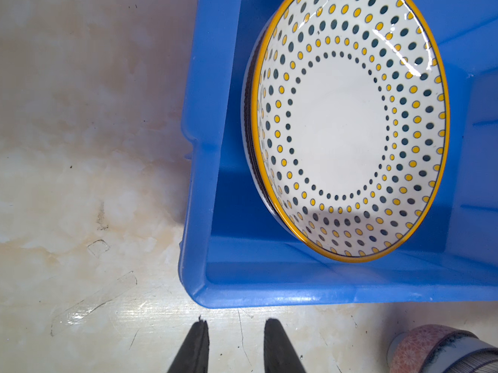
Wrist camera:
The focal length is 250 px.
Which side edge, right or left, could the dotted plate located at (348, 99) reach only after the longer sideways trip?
Left.
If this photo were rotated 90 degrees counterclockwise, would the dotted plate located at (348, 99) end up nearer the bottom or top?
Top.
